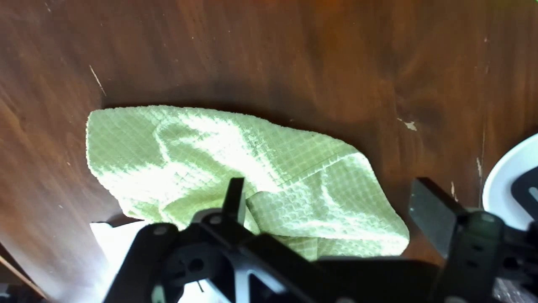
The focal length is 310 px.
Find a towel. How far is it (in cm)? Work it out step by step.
Position in the image: (235, 155)
Opposite edges: (85, 142), (398, 215)
Span in the image = √((398 − 85)² + (215 − 142)²) = 321 px
Real span ≈ 36.4 cm
Distance from the camera = focal length × real span / span in the image = 310 × 36.4 / 321 = 35.2 cm
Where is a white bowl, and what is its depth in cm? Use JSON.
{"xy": [498, 185], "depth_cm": 31.0}
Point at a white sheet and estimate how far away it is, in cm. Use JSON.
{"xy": [119, 242], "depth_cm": 48.2}
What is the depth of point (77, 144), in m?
0.405
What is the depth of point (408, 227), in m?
0.376
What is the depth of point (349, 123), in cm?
32.3
